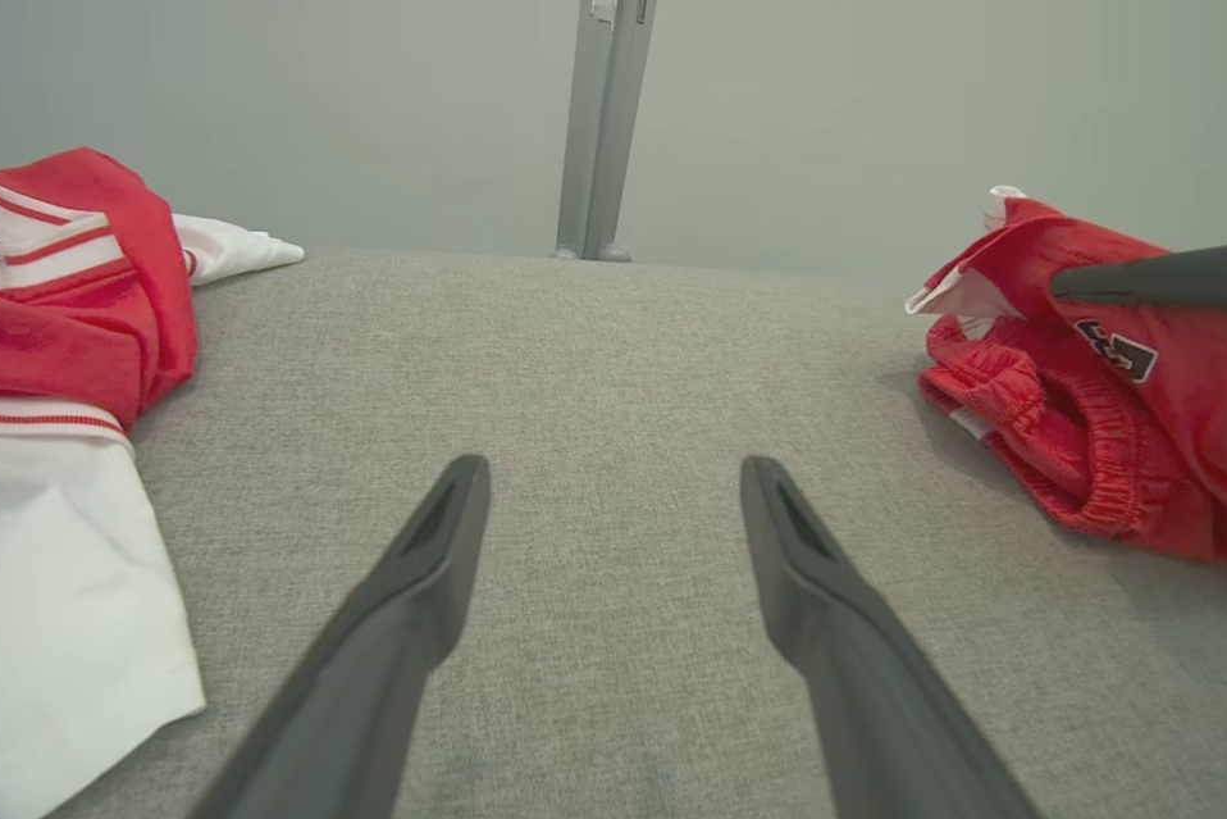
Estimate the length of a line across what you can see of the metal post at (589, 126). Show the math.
Real span ≈ 7.0 cm
Edges: (567, 124), (632, 131)
Apparent span = √((632 - 567)² + (131 - 124)²) = 65 px
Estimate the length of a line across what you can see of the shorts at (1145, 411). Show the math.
Real span ≈ 8.7 cm
Edges: (1098, 537), (1184, 309)
Apparent span = √((1184 - 1098)² + (537 - 309)²) = 244 px
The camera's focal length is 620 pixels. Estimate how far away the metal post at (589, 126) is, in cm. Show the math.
Distance from the camera = focal length × real span / apparent span = 620 × 7.0 / 65 = 66.8 cm
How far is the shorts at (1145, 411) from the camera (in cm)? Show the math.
Distance from the camera = focal length × real span / apparent span = 620 × 8.7 / 244 = 22.1 cm
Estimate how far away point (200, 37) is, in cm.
52.5
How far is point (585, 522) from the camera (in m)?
0.213
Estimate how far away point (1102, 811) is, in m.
0.166
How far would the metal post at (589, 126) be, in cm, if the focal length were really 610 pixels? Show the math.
Distance from the camera = focal length × real span / apparent span = 610 × 7.0 / 65 = 65.7 cm
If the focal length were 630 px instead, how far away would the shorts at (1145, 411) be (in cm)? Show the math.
Distance from the camera = focal length × real span / apparent span = 630 × 8.7 / 244 = 22.5 cm
